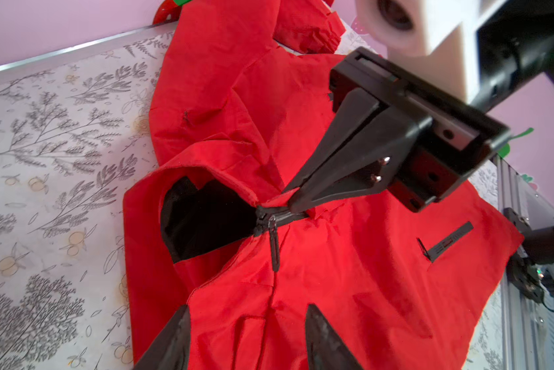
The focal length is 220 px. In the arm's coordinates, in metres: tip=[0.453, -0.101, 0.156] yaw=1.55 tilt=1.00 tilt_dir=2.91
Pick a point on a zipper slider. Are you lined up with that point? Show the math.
Zipper slider: at (273, 232)
Spot straight below the gripper: (207, 312)
Gap right in the picture ≈ 0.023 m
Gap up in the picture ≈ 0.041 m
Picture right, in the arm's axes = (cos(yaw), sin(yaw)) = (cos(1.55), sin(1.55)) = (0.021, 1.000)
Picture up, in the arm's axes = (-sin(yaw), cos(yaw)) = (-1.000, 0.021)
Move = gap right × picture right + gap up × picture up = 0.023 × (0.021, 1.000) + 0.041 × (-1.000, 0.021) = (-0.041, 0.024) m
Target = tip + move = (0.453, -0.101) + (-0.041, 0.024) = (0.412, -0.077) m
Distance to move = √((-0.041)² + 0.024²) = 0.048 m
Lined up (within 0.02 m)? 0.048 ≥ 0.02, so no
